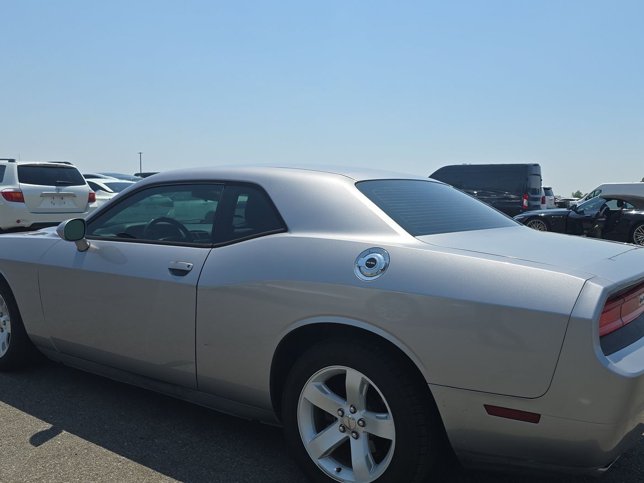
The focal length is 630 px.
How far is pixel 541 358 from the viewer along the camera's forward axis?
2.13 m

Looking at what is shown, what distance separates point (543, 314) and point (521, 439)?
1.59 feet

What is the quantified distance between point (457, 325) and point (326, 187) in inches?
40.6

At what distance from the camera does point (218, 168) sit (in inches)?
137

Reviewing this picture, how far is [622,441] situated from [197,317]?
6.27 feet

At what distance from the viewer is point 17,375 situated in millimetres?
4239

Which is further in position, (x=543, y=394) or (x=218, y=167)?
(x=218, y=167)

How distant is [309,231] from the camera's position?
2.85 m

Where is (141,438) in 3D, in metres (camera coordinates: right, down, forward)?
(-0.94, 1.03, 3.27)

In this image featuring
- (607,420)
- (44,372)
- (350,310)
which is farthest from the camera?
(44,372)

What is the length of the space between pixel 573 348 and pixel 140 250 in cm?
227

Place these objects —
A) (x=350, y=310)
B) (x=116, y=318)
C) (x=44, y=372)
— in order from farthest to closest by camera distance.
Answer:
(x=44, y=372), (x=116, y=318), (x=350, y=310)

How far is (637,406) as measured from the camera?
7.20 ft

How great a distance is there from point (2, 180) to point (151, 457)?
11.0 metres

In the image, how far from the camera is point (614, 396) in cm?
209

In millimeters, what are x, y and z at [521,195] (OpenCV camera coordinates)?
(5989, -1382, 18671)

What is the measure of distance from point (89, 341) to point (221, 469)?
3.96ft

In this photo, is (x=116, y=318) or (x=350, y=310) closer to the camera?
(x=350, y=310)

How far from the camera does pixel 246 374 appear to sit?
2894mm

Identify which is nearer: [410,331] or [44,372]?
[410,331]

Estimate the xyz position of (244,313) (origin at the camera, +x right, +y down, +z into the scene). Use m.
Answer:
(-0.35, 0.33, 2.86)

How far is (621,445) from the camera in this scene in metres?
2.23

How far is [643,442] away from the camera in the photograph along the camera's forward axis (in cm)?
323
